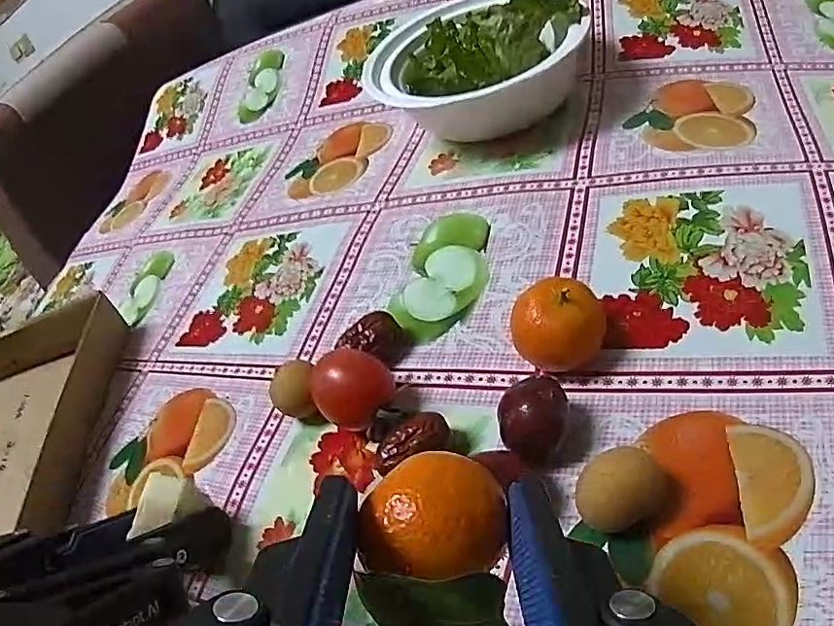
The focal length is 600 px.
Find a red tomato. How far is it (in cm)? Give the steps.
Location: (350, 383)
Opposite edges: (318, 359), (375, 409)
Apparent size = √((375 - 318)² + (409 - 359)²) = 76 px
Physical size ≈ 3.1 cm
Distance from the camera = focal length × physical size / apparent size = 600 × 3.1 / 76 = 24.5 cm
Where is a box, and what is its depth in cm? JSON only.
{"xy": [36, 383], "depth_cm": 37.3}
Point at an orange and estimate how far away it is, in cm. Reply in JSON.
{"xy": [431, 519], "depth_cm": 10.9}
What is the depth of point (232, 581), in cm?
21.6
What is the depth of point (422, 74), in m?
0.347
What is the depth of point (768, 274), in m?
0.215
